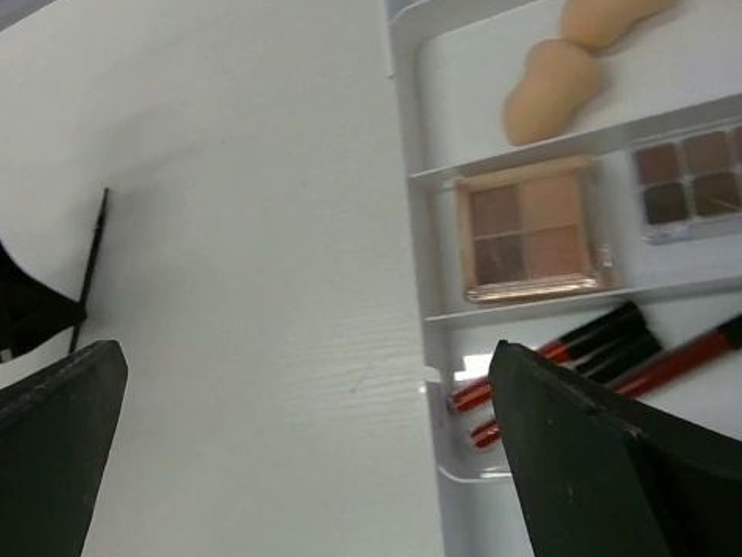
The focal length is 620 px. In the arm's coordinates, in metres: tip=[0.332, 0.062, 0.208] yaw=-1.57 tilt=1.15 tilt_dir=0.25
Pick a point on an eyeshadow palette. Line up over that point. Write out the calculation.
Eyeshadow palette: pixel (736, 178)
Spot straight below the gripper: (502, 383)
Error right in the image ≈ 0.115 m
Error up in the image ≈ 0.089 m
Image right, in the arm's axes = (cos(yaw), sin(yaw)) = (cos(-1.57), sin(-1.57)) = (0.001, -1.000)
Image up, in the arm's axes = (-sin(yaw), cos(yaw)) = (1.000, 0.001)
Move = error right * image right + error up * image up = 0.115 * (0.001, -1.000) + 0.089 * (1.000, 0.001) = (0.089, -0.115) m
New position = tip + move = (0.332, 0.062) + (0.089, -0.115) = (0.421, -0.053) m
Distance to move = sqrt(0.089^2 + (-0.115)^2) = 0.145 m
Lined up to begin with (within 0.02 m)? 0.145 >= 0.02, so no
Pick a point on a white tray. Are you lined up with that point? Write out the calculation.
White tray: pixel (722, 58)
Spot straight below the gripper: (502, 383)
Error right in the image ≈ 0.118 m
Error up in the image ≈ 0.153 m
Image right, in the arm's axes = (cos(yaw), sin(yaw)) = (cos(-1.57), sin(-1.57)) = (0.001, -1.000)
Image up, in the arm's axes = (-sin(yaw), cos(yaw)) = (1.000, 0.001)
Move = error right * image right + error up * image up = 0.118 * (0.001, -1.000) + 0.153 * (1.000, 0.001) = (0.153, -0.118) m
New position = tip + move = (0.332, 0.062) + (0.153, -0.118) = (0.485, -0.056) m
Distance to move = sqrt(0.153^2 + (-0.118)^2) = 0.193 m
Lined up (within 0.02 m)? 0.193 >= 0.02, so no
